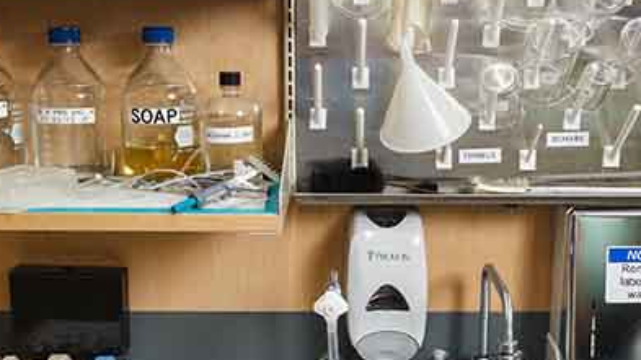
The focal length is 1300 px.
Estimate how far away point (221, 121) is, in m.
2.103
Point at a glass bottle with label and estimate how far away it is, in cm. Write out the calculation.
Pixel: (67, 106)
Endpoints: (66, 26), (70, 168)
Size in the image = √((70 - 66)² + (168 - 26)²) = 142 px
True size ≈ 23.2 cm
Distance from the camera = focal length × true size / size in the image = 1300 × 23.2 / 142 = 212.4 cm
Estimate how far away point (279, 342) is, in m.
2.240
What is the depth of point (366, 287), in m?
2.085
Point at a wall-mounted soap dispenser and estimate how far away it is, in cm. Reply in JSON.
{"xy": [387, 285], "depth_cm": 208.9}
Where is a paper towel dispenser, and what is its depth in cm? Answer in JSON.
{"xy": [640, 297], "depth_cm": 212.7}
